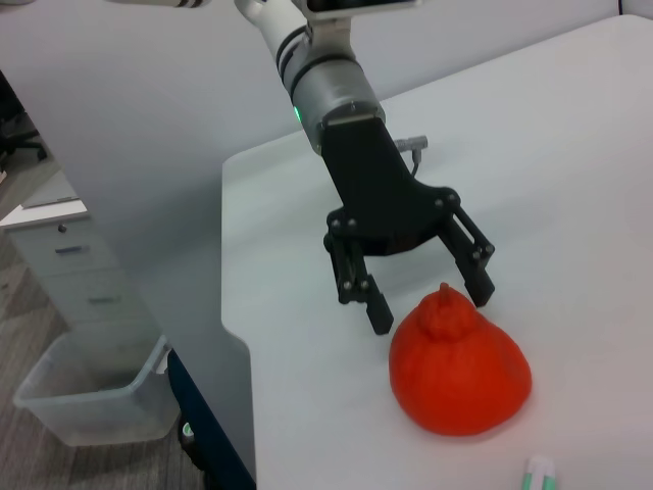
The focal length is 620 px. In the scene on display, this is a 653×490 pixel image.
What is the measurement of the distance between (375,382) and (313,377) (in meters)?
0.05

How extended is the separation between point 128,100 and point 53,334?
1.59 m

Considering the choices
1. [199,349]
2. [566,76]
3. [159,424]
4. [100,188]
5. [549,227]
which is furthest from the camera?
[159,424]

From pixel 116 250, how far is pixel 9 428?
4.008ft

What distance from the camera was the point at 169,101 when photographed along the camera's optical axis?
822mm

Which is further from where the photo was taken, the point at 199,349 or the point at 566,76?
the point at 199,349

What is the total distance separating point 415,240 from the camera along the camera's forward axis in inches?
15.83

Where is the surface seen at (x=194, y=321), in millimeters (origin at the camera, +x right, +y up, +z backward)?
(-228, -122, -1018)

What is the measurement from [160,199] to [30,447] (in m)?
1.21

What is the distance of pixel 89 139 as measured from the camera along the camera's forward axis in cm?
83.3

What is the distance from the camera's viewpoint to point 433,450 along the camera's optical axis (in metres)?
0.36

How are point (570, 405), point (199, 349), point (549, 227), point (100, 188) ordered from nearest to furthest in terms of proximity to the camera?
point (570, 405) < point (549, 227) < point (100, 188) < point (199, 349)

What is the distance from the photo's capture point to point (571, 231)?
1.614 feet

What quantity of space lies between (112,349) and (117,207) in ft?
3.35

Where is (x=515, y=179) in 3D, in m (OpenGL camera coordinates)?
(0.172, 0.064, -0.584)

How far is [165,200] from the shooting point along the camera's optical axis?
0.90 m

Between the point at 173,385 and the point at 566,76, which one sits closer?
the point at 566,76

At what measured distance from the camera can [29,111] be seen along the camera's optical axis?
802 mm

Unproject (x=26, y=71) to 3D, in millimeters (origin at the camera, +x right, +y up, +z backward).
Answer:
(-381, 217, -774)

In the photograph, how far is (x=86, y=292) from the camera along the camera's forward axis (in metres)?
1.68

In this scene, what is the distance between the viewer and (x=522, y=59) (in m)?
0.83

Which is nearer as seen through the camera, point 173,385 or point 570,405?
point 570,405

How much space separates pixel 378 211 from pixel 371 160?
4.1 cm
